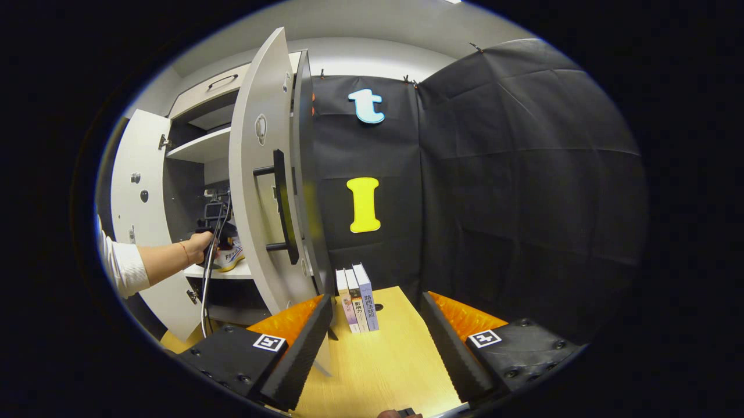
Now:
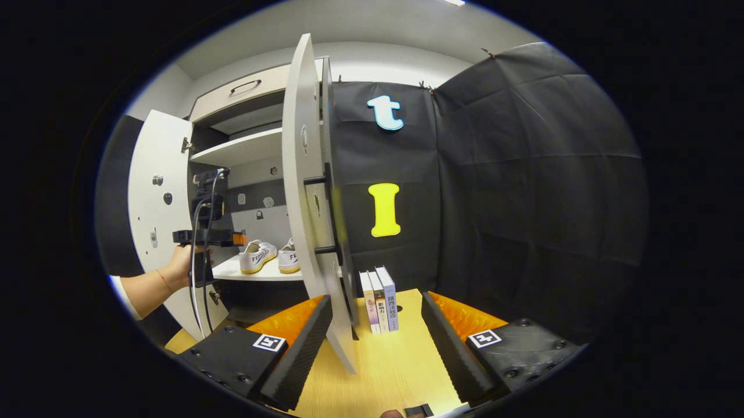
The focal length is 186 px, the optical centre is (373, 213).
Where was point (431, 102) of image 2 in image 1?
[415, 96]
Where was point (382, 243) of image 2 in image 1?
[361, 239]
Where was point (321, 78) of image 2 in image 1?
[295, 70]
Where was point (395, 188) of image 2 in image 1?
[375, 182]
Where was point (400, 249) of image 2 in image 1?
[380, 246]
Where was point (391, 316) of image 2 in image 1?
[369, 315]
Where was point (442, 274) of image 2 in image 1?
[424, 271]
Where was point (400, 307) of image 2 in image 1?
[380, 306]
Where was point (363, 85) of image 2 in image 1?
[345, 79]
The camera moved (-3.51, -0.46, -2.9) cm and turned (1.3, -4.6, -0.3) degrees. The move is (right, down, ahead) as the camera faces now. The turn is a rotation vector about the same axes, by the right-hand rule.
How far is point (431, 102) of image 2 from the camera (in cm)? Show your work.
Same point in image 1: (415, 96)
Lens distortion: too large to triangulate
Estimated depth ≈ 100.4 cm
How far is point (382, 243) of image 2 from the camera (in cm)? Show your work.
Same point in image 1: (361, 239)
Lens distortion: small
With the camera's turn undone = (361, 239) rotated by (-1.3, 4.6, 0.3) degrees = (376, 243)
Parallax in x = 376 - 382 = -6 px, too small to triangulate
Estimated depth ≈ 104.5 cm
